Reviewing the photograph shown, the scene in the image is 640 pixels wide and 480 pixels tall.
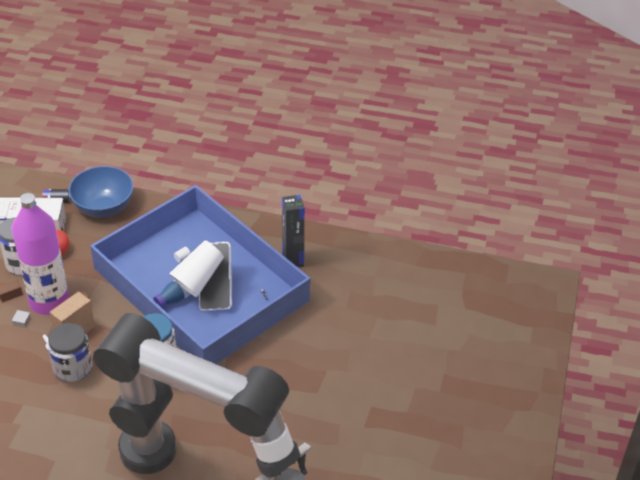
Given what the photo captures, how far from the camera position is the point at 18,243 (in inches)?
98.39

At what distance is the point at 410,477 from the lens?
2.366m

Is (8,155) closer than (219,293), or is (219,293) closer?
(219,293)

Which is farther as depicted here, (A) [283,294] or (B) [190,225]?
(B) [190,225]

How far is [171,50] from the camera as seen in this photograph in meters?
4.735

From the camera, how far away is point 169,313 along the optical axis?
265.0 centimetres

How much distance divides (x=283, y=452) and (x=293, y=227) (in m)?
0.634

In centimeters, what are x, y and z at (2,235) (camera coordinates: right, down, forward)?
(-69.8, -1.0, 264.9)

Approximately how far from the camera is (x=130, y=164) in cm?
426.3

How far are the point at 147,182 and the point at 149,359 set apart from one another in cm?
212.0

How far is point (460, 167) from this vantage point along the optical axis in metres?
4.282

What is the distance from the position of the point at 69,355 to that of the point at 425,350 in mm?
750

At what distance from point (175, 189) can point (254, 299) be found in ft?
5.135

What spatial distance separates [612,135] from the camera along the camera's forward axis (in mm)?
4419

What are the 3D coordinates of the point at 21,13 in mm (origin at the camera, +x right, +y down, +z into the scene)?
(-1211, -919, 4893)

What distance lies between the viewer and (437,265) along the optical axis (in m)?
2.770

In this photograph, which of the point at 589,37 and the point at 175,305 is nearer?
the point at 175,305
